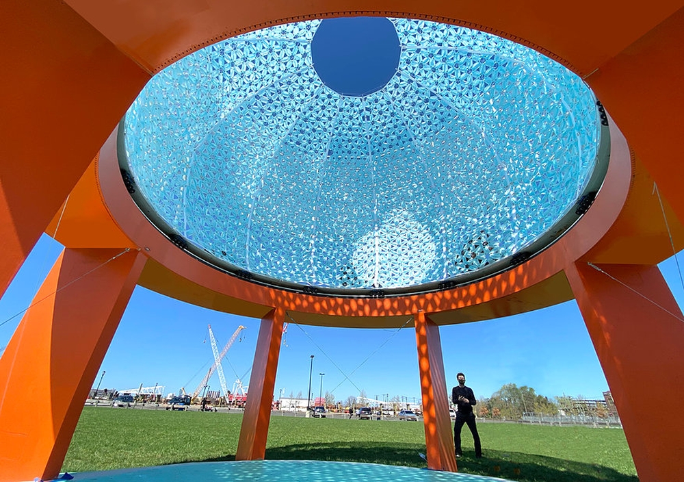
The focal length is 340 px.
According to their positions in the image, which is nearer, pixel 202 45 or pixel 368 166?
pixel 202 45

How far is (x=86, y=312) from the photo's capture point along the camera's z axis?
273 inches

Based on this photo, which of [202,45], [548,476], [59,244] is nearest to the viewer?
[202,45]

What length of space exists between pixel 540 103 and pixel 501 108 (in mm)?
1188

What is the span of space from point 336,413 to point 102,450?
34.9 m

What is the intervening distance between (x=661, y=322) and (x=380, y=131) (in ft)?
28.0

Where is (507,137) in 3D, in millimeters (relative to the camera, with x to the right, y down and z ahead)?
(4576, -2871, 9281)

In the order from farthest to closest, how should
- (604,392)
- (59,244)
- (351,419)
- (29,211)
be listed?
(351,419)
(604,392)
(59,244)
(29,211)

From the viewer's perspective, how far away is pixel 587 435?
42.9 feet

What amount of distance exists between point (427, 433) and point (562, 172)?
7.99 meters

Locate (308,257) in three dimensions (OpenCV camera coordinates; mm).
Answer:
(-1179, 596, 11906)

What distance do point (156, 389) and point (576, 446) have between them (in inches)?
2742

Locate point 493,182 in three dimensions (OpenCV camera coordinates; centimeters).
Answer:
(452, -174, 999)

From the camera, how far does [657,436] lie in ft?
19.0

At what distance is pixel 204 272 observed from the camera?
9.60 meters

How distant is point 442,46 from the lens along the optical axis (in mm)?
9086

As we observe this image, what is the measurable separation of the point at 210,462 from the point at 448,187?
10343 mm

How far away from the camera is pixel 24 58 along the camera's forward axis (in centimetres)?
282

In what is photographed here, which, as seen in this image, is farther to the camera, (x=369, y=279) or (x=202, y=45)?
(x=369, y=279)

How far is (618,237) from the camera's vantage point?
20.8ft

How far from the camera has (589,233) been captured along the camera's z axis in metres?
6.83

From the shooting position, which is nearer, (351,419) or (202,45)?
(202,45)

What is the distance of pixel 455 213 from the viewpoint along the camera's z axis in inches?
431
